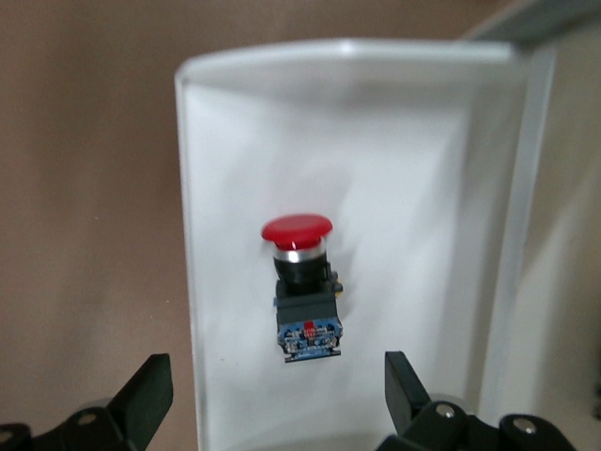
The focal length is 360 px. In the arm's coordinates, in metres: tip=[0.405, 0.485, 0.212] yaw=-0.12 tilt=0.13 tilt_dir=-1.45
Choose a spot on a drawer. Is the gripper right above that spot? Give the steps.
Drawer: at (225, 188)
Going straight down, the gripper lands at: (281, 276)
Error right in the picture ≈ -0.041 m
Error up in the picture ≈ 0.061 m
Picture right, in the arm's axes = (cos(yaw), sin(yaw)) = (cos(-0.12), sin(-0.12)) = (0.993, -0.120)
Picture up, in the arm's axes = (-sin(yaw), cos(yaw)) = (0.120, 0.993)
Move = error right × picture right + error up × picture up = -0.041 × (0.993, -0.120) + 0.061 × (0.120, 0.993) = (-0.033, 0.065) m
Goal = tip + move = (0.405, 0.485) + (-0.033, 0.065) = (0.372, 0.550) m
Distance to move = √((-0.033)² + 0.065²) = 0.073 m
Lined up (within 0.02 m)? 0.073 ≥ 0.02, so no
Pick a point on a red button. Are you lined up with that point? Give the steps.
Red button: at (300, 282)
Going straight down, the gripper lands at: (281, 276)
Error right in the picture ≈ 0.013 m
Error up in the picture ≈ -0.002 m
Picture right, in the arm's axes = (cos(yaw), sin(yaw)) = (cos(-0.12), sin(-0.12)) = (0.993, -0.120)
Picture up, in the arm's axes = (-sin(yaw), cos(yaw)) = (0.120, 0.993)
Move = error right × picture right + error up × picture up = 0.013 × (0.993, -0.120) + (-0.002) × (0.120, 0.993) = (0.013, -0.004) m
Goal = tip + move = (0.405, 0.485) + (0.013, -0.004) = (0.418, 0.481) m
Distance to move = √(0.013² + (-0.004)²) = 0.014 m
Lined up (within 0.02 m)? 0.014 < 0.02, so yes
